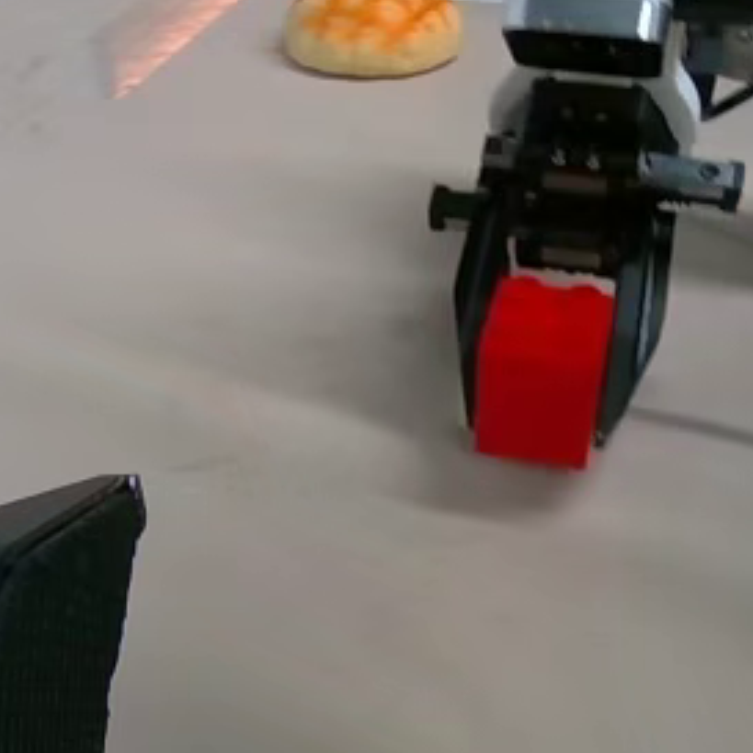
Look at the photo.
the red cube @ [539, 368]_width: 3 centimeters
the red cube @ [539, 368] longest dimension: 5 centimeters
